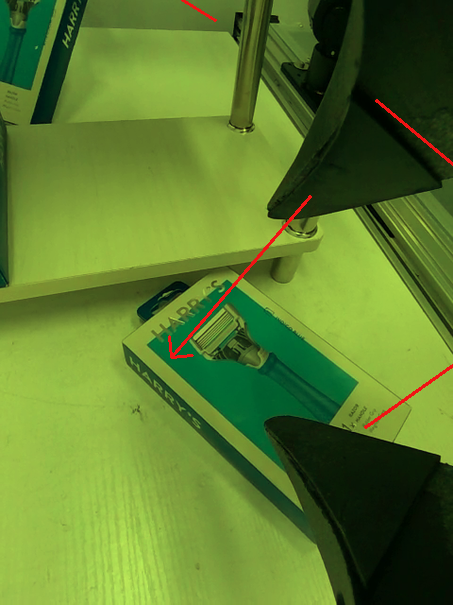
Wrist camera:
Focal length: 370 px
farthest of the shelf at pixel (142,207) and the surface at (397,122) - the shelf at pixel (142,207)
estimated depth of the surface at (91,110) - 492 millimetres
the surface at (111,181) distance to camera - 319 millimetres
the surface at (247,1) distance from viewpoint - 310 millimetres
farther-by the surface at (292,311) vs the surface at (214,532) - 111 millimetres
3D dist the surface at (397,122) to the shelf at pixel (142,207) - 260 millimetres
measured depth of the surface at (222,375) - 265 millimetres
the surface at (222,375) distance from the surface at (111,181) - 191 millimetres
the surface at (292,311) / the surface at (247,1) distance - 268 millimetres
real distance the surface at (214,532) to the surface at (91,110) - 512 millimetres
